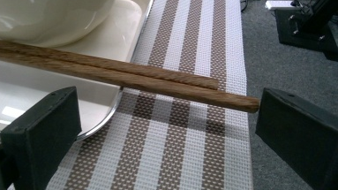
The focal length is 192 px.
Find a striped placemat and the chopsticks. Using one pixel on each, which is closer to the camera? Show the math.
Striped placemat: at (193, 34), depth ~ 15.7 cm
Chopsticks: at (109, 73), depth ~ 10.4 cm
Compare the depths: 10.4 < 15.7
Closer: chopsticks
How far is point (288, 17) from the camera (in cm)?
115.1
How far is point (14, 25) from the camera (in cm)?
9.9
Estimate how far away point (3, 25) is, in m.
0.099
